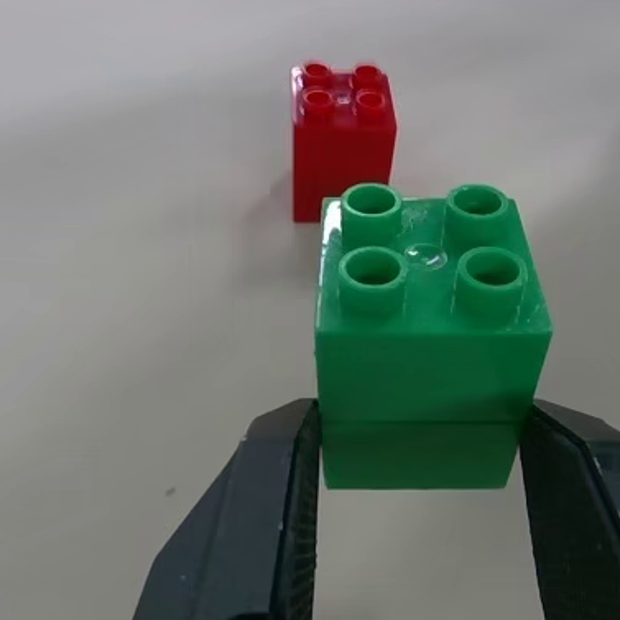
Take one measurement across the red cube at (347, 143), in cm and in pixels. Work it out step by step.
Real size ≈ 3.2 cm
Endpoints: (293, 143), (395, 143)
Size in pixels = 395 − 293 = 102 px
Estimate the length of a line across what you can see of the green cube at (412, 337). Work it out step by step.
Real size ≈ 3.1 cm
Endpoints: (316, 337), (551, 337)
Size in pixels = 551 − 316 = 235 px
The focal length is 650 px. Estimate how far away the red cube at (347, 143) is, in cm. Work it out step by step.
Depth = focal length × real size / size in pixels = 650 × 3.2 / 102 = 20.4 cm
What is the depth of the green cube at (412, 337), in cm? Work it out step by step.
Depth = focal length × real size / size in pixels = 650 × 3.1 / 235 = 8.6 cm
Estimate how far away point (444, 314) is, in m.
0.086
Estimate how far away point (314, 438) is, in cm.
9.2
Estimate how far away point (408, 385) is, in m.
0.091
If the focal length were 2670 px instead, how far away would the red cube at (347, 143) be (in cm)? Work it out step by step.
Depth = focal length × real size / size in pixels = 2670 × 3.2 / 102 = 83.8 cm
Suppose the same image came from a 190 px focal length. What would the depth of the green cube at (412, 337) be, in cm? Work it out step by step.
Depth = focal length × real size / size in pixels = 190 × 3.1 / 235 = 2.5 cm
